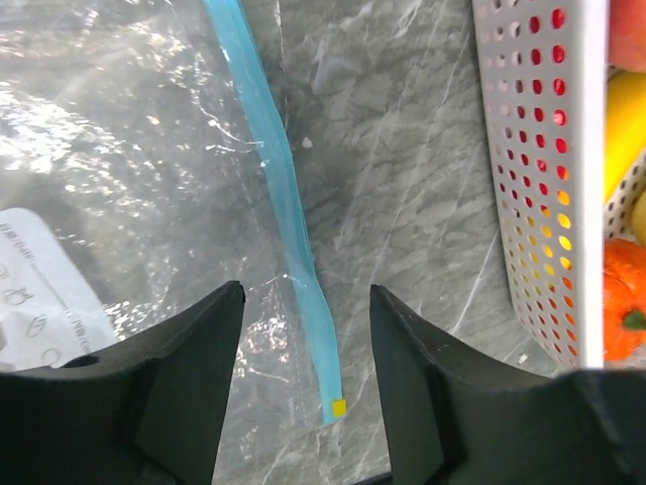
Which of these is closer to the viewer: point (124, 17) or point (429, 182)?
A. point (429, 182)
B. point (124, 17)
B.
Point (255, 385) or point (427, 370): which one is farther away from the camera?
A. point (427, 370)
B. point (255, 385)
B.
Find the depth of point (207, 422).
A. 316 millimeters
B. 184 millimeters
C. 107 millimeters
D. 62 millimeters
C.
